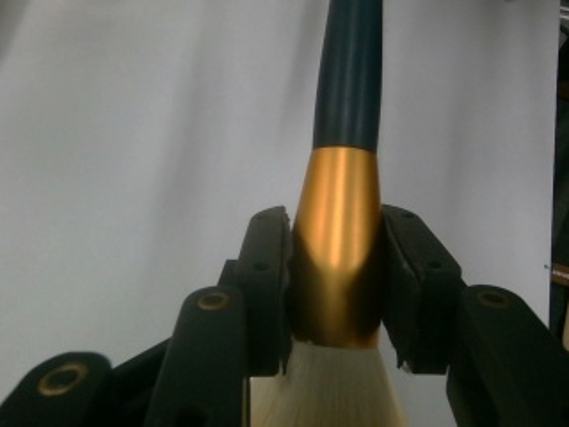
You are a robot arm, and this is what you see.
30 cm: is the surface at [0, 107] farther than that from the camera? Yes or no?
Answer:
no
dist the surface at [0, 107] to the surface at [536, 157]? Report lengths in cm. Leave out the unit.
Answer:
27.6
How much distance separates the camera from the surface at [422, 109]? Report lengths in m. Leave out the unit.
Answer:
0.207
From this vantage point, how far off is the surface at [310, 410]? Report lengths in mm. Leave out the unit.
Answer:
72
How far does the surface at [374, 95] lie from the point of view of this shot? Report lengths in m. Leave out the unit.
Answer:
0.080
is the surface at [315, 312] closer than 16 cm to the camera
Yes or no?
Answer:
yes
